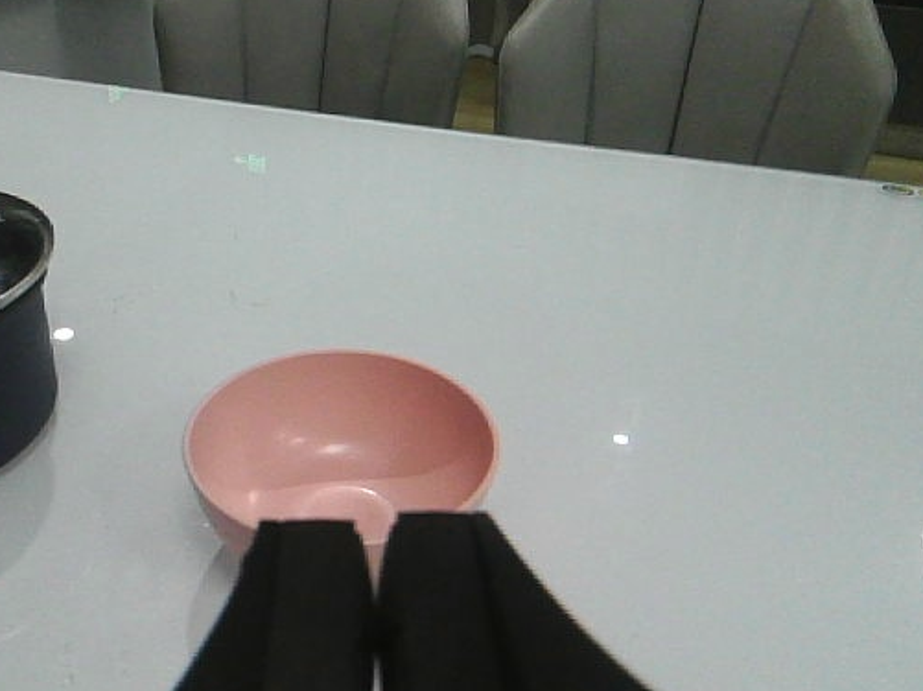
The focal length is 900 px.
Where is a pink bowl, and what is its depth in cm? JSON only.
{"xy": [345, 435], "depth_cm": 44.5}
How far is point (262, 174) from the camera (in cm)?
79.6
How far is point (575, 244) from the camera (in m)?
0.69
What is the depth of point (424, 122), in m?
1.24
